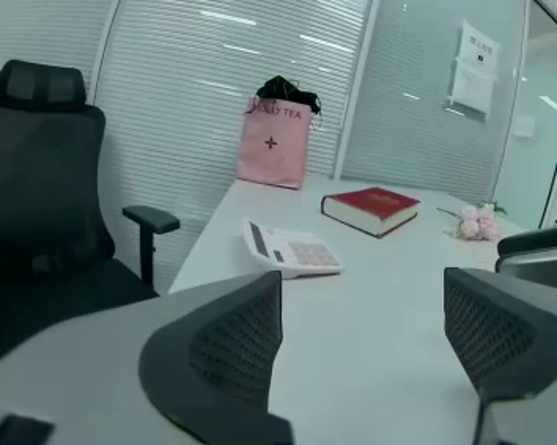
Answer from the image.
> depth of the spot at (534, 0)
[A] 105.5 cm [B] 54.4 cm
[B]
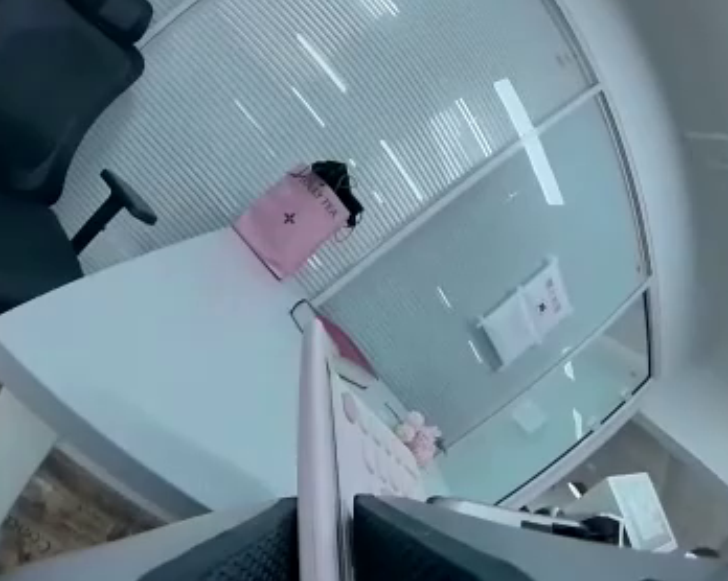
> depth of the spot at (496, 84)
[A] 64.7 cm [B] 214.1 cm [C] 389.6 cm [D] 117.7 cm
[D]
